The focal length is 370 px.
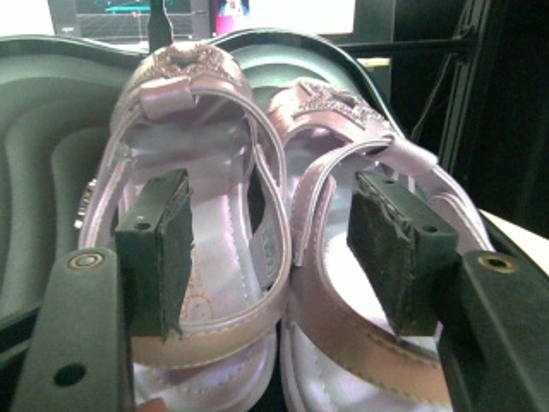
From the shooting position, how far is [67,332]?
54mm

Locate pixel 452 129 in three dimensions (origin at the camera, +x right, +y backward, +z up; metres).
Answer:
(0.586, -1.278, 0.254)

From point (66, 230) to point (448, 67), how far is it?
56.47 inches

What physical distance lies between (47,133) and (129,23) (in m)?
1.39

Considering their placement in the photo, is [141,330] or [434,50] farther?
[434,50]

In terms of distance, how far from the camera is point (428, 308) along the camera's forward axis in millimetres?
80

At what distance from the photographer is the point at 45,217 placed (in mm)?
158

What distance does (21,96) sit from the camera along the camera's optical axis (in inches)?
7.83

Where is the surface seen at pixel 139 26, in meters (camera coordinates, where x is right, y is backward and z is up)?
(-0.511, -1.369, 0.679)

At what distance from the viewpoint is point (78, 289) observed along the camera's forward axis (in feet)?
0.21

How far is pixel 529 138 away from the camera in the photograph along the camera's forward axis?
113.4cm

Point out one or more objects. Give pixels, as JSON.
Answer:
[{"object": "pink sandals", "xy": [253, 249]}]

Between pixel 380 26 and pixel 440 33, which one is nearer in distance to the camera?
pixel 440 33

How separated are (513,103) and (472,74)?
0.14m

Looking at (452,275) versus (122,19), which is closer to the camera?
(452,275)

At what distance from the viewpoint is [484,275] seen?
68mm

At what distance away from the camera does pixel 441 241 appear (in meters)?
0.07

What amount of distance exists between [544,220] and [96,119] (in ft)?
4.46
